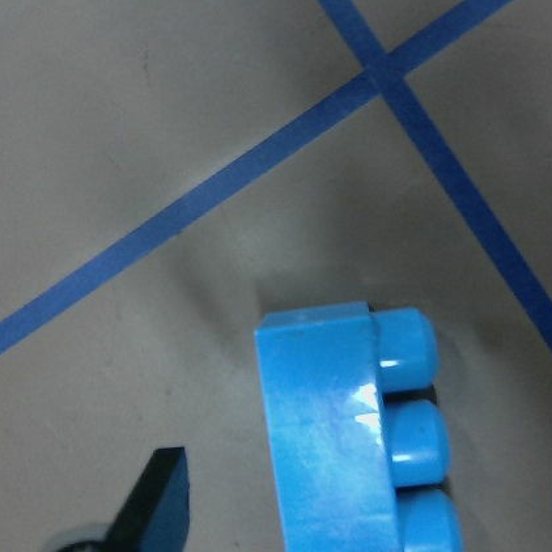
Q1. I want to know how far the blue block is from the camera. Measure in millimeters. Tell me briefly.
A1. 193 millimetres or so.

